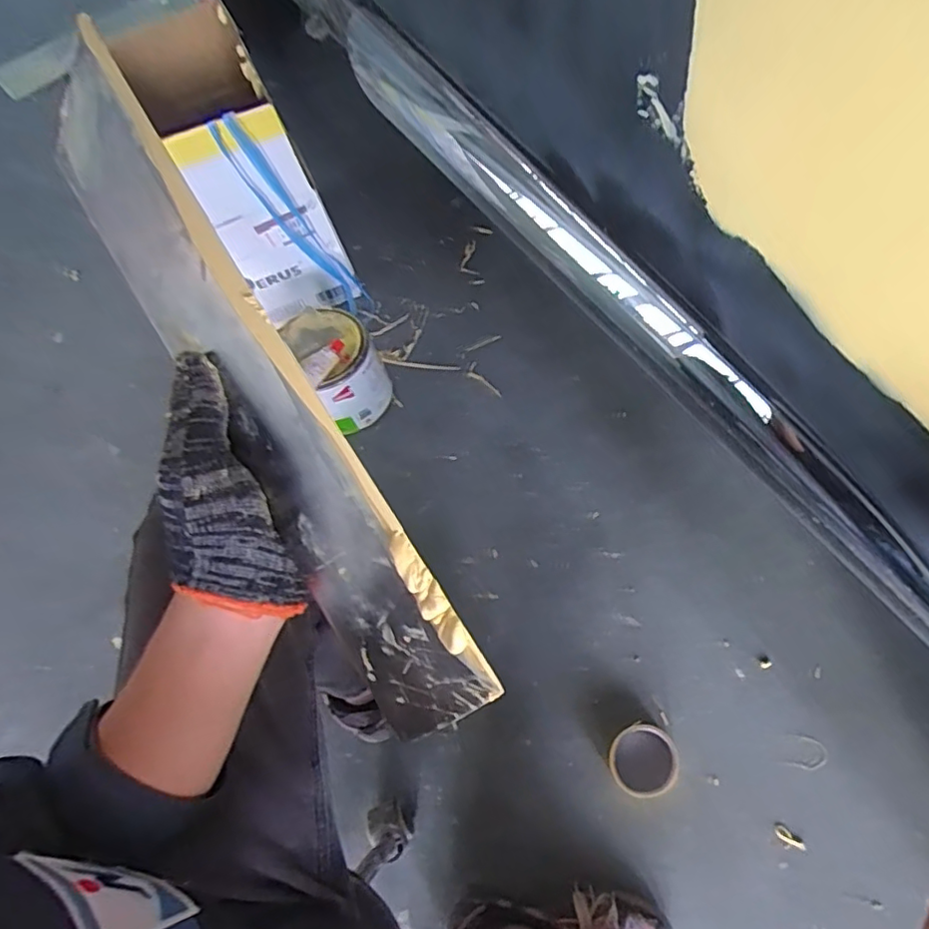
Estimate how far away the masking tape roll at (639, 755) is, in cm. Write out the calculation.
Opposite edges: (643, 721), (643, 799)
Physical size ≈ 10.2 cm
Size in the image = 799 − 721 = 78 px
Focal length ≈ 590 px
Depth = focal length × physical size ÷ size in the image = 590 × 10.2 ÷ 78 = 77.2 cm
